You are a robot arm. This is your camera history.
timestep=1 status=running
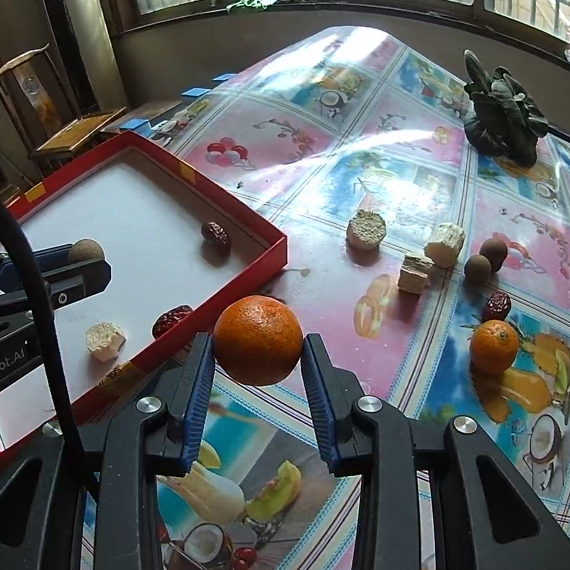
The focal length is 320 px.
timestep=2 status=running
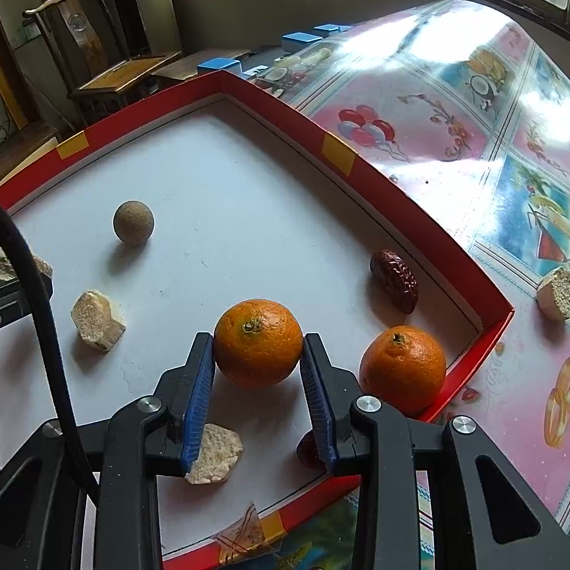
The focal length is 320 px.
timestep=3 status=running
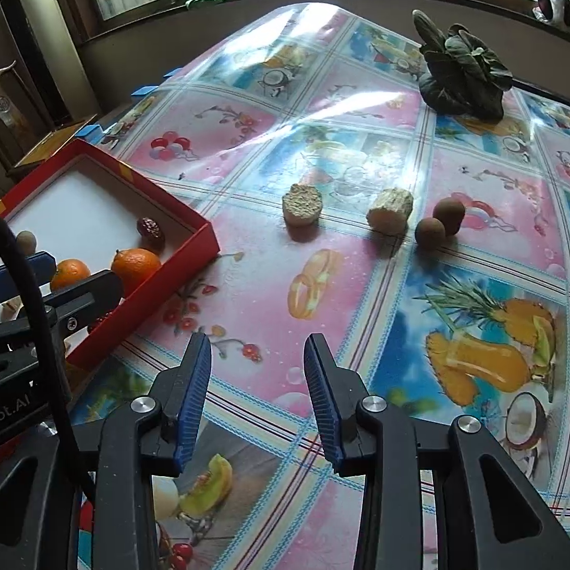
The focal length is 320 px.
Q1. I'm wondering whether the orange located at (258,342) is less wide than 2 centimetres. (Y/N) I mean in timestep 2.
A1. N

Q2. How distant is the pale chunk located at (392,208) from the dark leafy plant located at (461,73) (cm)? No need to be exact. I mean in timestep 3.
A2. I'd say 27 centimetres.

